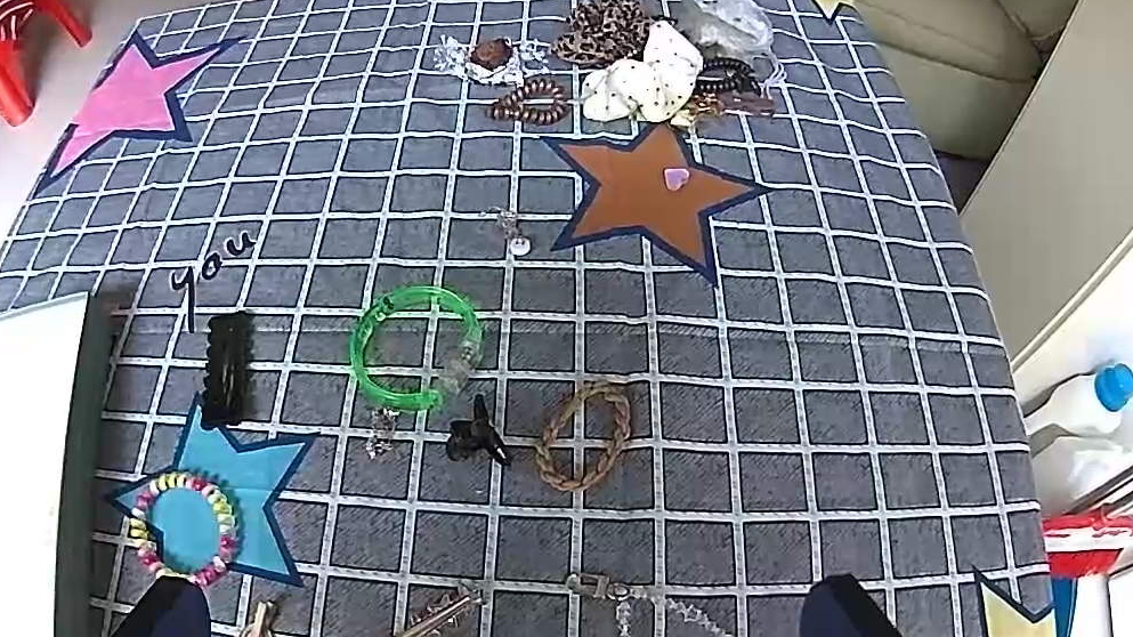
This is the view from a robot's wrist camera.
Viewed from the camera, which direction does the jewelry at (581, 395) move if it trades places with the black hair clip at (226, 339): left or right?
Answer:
left
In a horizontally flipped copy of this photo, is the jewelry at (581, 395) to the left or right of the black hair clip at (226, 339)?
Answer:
left
